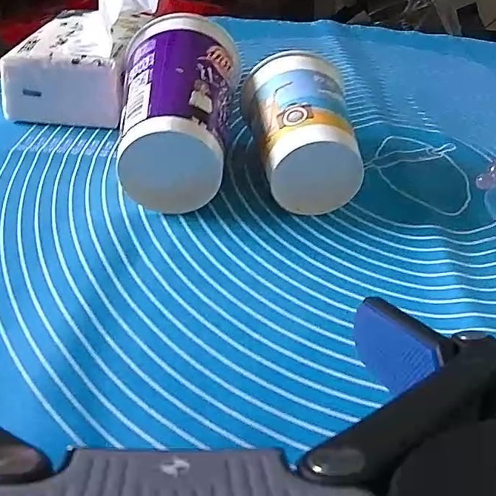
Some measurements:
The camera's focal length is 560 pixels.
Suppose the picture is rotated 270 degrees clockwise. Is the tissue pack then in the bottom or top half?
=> bottom
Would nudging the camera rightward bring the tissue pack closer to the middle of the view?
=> no
